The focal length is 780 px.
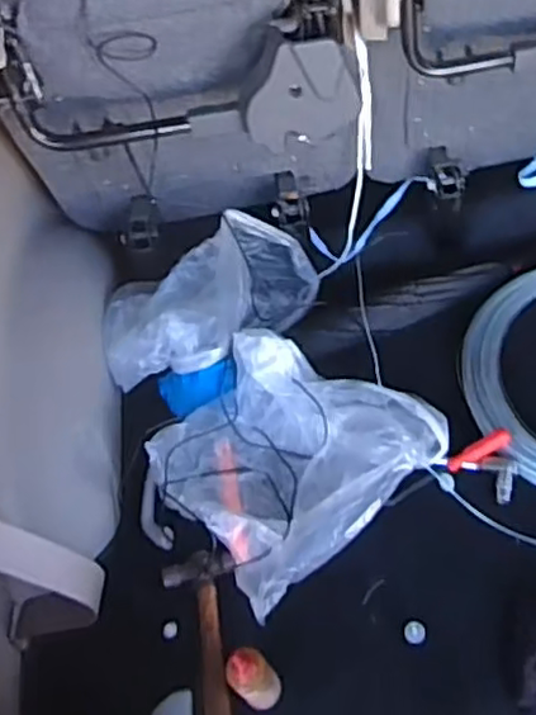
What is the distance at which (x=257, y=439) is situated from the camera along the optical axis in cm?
114.6

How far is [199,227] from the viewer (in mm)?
1308

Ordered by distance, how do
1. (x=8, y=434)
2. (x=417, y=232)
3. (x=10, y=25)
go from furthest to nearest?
(x=417, y=232), (x=8, y=434), (x=10, y=25)

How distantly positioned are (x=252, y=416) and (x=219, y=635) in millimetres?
301

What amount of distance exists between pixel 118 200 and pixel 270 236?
25.5 cm

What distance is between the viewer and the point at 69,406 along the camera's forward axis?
1088 mm

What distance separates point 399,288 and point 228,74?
0.408 meters

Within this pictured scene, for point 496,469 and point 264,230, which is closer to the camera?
point 496,469

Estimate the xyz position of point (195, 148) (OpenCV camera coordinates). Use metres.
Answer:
(-0.110, -0.321, 1.202)

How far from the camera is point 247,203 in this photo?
131.1 cm

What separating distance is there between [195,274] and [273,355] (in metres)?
0.238

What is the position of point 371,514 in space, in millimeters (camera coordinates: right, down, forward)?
(128, 191, 956)

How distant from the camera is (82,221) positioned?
1.334 m

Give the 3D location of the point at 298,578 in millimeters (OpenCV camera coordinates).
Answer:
(39, 272, 971)

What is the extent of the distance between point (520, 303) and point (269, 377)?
1.403ft

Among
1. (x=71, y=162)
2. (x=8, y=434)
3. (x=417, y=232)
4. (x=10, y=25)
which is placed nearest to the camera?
(x=10, y=25)

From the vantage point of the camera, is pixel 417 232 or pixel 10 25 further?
pixel 417 232

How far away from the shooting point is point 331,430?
3.446 feet

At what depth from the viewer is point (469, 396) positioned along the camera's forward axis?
3.714ft

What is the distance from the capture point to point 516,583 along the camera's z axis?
97.3 centimetres

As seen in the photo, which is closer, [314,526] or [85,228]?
[314,526]

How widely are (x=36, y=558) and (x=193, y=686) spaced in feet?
0.991

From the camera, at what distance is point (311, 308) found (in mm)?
1261
